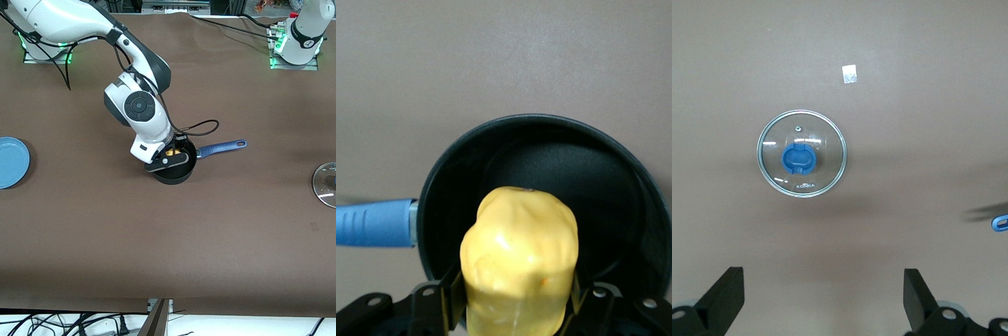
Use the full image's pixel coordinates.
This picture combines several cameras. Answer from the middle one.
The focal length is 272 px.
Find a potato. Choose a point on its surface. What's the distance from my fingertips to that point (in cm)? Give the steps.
Where the fingertips would meet: pixel (522, 267), depth: about 16.4 cm
Potato: pixel (519, 259), depth: about 12.1 cm
Ahead = object depth - fingertip depth = 12.1 - 16.4 = -4.3 cm
Right of the fingertips: about 0.1 cm
Down from the fingertips: about -1.9 cm
Distance = sqrt(ahead^2 + right^2 + down^2) = sqrt((-4.3)^2 + 0.1^2 + (-1.9)^2) = 4.7 cm
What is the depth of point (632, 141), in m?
0.236
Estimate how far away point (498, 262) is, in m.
0.120
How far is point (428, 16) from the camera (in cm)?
25.6
